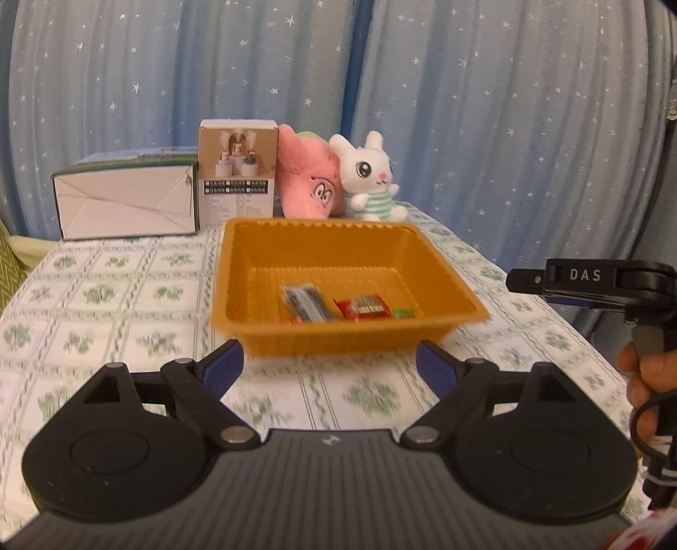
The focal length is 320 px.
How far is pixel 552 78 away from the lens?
0.641 m

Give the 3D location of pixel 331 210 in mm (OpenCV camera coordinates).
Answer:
(2, -105, 582)

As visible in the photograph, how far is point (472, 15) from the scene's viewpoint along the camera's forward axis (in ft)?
1.912

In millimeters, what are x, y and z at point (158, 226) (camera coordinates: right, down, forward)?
(-288, -68, 469)

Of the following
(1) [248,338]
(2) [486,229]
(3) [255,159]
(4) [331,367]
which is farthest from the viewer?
(2) [486,229]

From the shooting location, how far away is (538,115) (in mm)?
696

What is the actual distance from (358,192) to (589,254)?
3.173ft

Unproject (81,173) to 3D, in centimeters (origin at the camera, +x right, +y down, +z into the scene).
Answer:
(-40.9, -15.5, 38.3)

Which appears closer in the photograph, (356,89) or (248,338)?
(248,338)

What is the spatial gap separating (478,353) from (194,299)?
346mm

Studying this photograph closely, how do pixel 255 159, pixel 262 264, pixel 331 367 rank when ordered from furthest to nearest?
pixel 255 159, pixel 262 264, pixel 331 367

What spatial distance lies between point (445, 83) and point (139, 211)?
2.560ft

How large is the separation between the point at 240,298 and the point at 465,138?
2.483ft

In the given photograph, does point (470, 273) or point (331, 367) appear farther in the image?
point (470, 273)

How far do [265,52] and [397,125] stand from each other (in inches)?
14.86

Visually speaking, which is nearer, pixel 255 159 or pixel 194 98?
pixel 255 159

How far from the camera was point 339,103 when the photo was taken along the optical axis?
0.658 meters

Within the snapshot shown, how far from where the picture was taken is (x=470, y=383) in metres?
0.079

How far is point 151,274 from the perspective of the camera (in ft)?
1.257

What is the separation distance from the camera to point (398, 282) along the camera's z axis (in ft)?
1.452

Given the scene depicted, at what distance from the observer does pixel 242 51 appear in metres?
0.623

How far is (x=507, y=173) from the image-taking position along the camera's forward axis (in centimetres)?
79.8

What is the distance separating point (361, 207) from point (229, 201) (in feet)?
0.760
